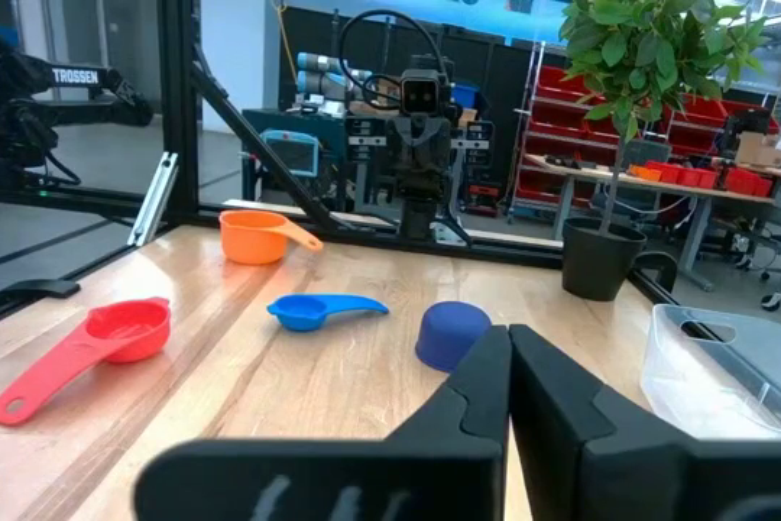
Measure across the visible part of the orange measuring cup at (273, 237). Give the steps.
Actual size ≈ 11.2 cm
Edge pixels: (222, 237), (316, 237)
Size in pixels = 316 - 222 = 94 px
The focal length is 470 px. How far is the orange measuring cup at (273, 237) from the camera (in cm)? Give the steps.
Distance = focal length · actual size / size in pixels = 470 · 11.2 / 94 = 56.0 cm
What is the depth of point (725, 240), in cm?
397.9
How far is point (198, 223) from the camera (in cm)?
69.3
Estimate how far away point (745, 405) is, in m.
0.446
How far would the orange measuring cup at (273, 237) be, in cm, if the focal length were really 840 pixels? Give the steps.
Distance = focal length · actual size / size in pixels = 840 · 11.2 / 94 = 100.1 cm
